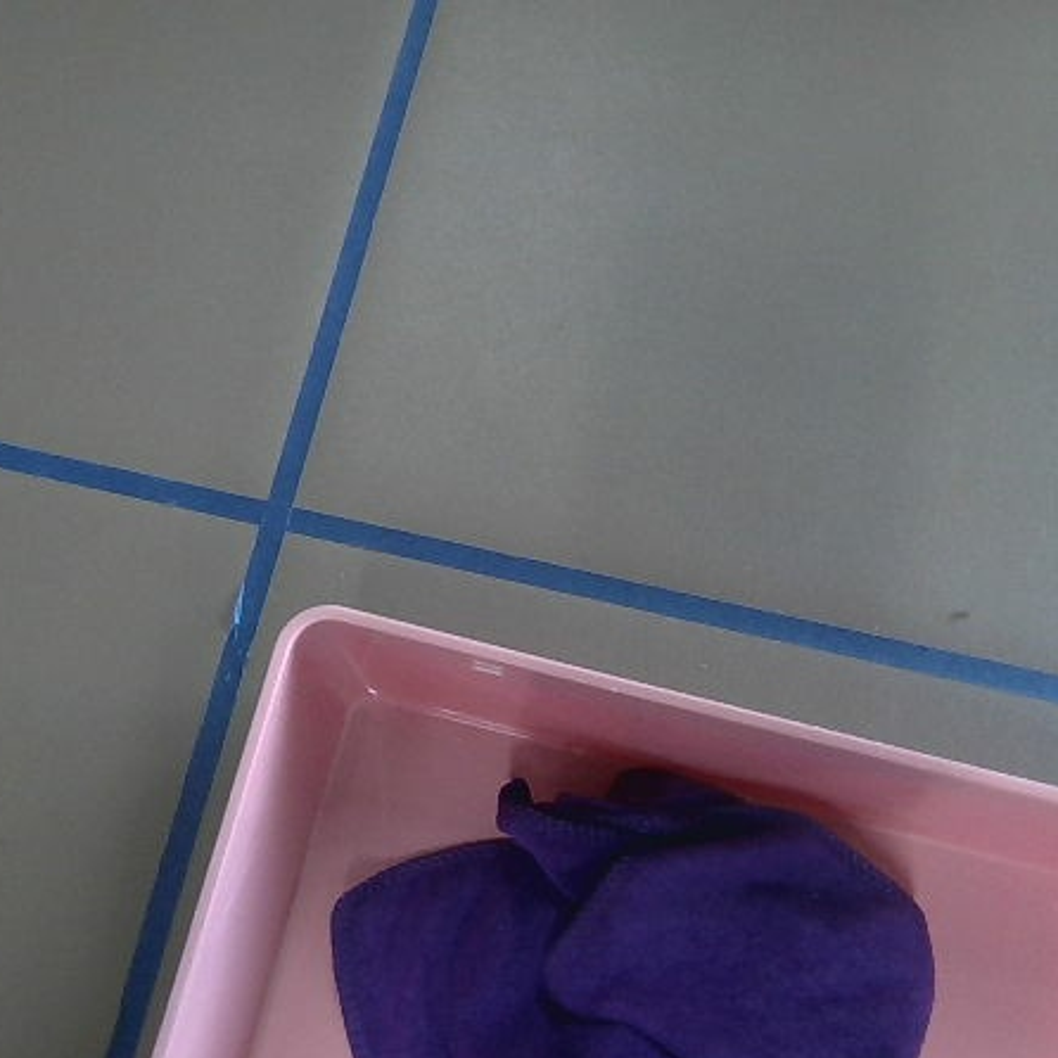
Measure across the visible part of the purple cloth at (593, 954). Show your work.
True size ≈ 19.2 cm
Edges: (335, 954), (931, 954)
Size in pixels = 931 − 335 = 596 px
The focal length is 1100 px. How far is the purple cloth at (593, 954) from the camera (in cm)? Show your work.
Depth = focal length × true size / size in pixels = 1100 × 19.2 / 596 = 35.4 cm
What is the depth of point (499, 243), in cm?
45.1
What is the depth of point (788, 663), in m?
0.41
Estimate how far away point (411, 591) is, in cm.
41.5
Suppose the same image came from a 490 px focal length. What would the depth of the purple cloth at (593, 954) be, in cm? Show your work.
Depth = focal length × true size / size in pixels = 490 × 19.2 / 596 = 15.8 cm
